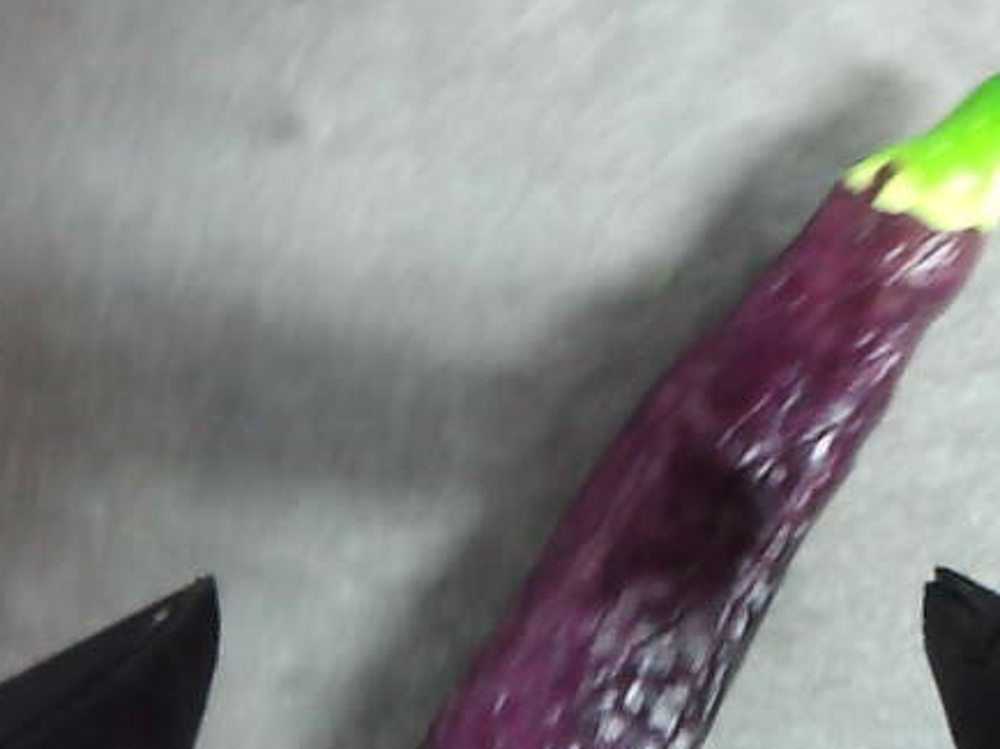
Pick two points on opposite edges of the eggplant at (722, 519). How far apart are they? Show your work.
Physical size ≈ 3.3 cm
Opposite edges: (605, 456), (791, 557)
Size in pixels = √((791 − 605)² + (557 − 456)²) = 212 px
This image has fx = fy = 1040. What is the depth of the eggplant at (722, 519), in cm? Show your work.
Distance from the camera = focal length × physical size / size in pixels = 1040 × 3.3 / 212 = 16.2 cm
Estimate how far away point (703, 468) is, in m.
0.161
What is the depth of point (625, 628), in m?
0.161
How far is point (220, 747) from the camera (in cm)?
19.3
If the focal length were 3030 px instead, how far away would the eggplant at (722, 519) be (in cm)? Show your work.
Distance from the camera = focal length × physical size / size in pixels = 3030 × 3.3 / 212 = 47.2 cm
